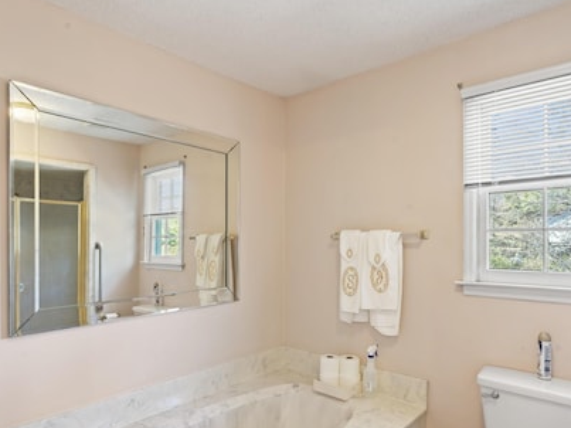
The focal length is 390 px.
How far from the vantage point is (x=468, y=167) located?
189 cm

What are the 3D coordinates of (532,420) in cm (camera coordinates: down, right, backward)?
(85, 102, -151)

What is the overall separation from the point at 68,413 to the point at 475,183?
2.10 meters

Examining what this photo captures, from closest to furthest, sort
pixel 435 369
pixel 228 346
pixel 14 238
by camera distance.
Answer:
pixel 14 238
pixel 435 369
pixel 228 346

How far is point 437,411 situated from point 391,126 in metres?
1.54

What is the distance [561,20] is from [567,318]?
4.19ft

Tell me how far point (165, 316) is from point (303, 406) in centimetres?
92

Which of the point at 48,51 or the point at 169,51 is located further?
the point at 169,51

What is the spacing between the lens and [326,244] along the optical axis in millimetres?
2464

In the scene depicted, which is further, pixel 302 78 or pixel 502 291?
pixel 302 78

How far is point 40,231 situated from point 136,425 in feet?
3.21

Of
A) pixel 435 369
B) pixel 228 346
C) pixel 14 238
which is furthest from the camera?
pixel 228 346

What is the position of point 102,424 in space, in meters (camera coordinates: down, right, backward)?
(0.95, -0.82, -1.79)

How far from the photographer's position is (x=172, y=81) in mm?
2172

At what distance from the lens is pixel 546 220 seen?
167 centimetres

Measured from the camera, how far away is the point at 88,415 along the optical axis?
5.74ft

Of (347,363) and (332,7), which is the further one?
(347,363)

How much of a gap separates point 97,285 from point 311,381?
133cm

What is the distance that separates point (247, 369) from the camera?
241 cm

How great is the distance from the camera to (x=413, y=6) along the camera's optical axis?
5.56 ft

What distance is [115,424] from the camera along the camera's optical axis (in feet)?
5.98

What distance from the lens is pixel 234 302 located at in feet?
7.88

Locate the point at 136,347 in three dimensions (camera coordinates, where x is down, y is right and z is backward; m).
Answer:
(0.66, -0.72, -1.95)
